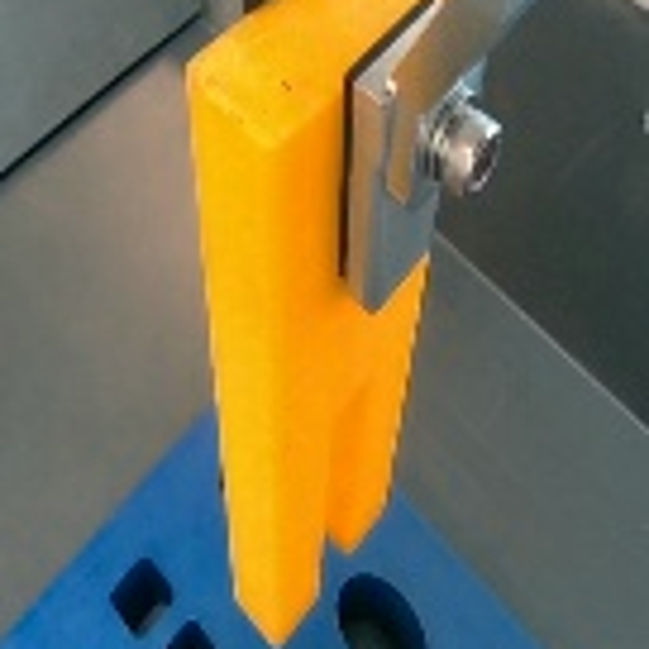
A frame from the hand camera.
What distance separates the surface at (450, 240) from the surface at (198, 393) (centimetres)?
Roughly 18.0 cm.
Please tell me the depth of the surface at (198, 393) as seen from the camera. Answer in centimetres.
Close to 43.6 cm.
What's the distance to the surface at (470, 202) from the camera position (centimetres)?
The surface at (470, 202) sits about 47.0 cm away.
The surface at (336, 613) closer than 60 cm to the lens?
Yep.
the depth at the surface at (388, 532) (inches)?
Approximately 13.8 in.
